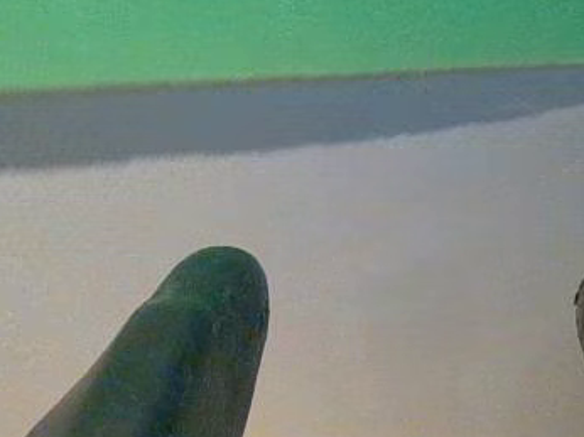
How far into the scene is the point at [56, 174], counting from the camera? (Unit: inches) A rough figure will do.
19 inches
How far into the scene is the point at [183, 73], counting from the camera? (Unit: inches) A rough figure will do.
17 inches
How far into the scene is the point at [19, 124], counting from the camera? (Unit: inches) A rough figure will do.
18 inches
How far into the scene is the point at [76, 31], counting from the camera? (Unit: inches) A rough figure will do.
16 inches
